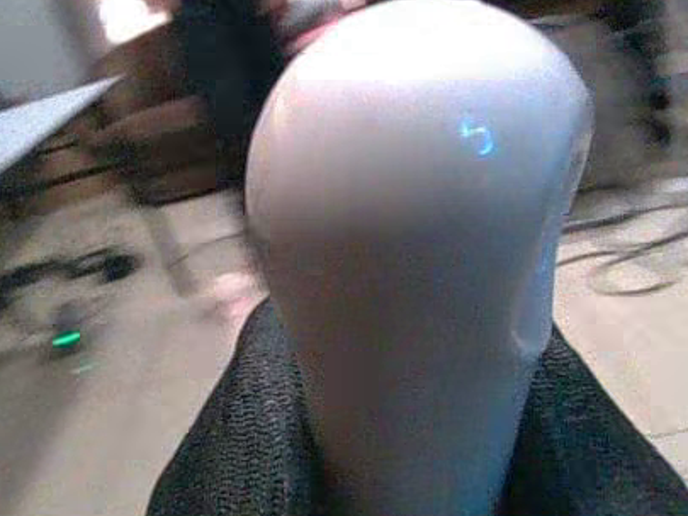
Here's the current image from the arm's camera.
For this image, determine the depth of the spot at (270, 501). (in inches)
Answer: Around 2.3 in.
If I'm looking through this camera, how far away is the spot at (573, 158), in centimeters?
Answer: The camera is 6.3 cm from the spot at (573, 158).
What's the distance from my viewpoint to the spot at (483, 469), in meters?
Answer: The spot at (483, 469) sits about 0.062 m away.
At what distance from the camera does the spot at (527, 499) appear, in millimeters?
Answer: The spot at (527, 499) sits about 69 mm away.
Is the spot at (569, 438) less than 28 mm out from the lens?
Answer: No.
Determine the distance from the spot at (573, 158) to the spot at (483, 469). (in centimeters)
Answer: I get 2.9 cm.
